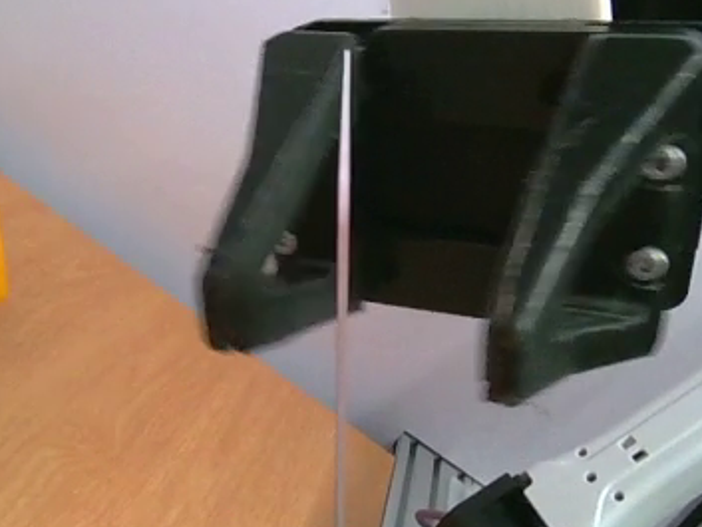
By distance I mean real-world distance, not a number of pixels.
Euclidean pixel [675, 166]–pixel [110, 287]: 60.8 centimeters
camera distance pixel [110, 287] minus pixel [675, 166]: 53.9 centimeters
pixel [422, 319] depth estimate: 75.2 centimeters
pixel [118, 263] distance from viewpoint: 73.8 centimeters
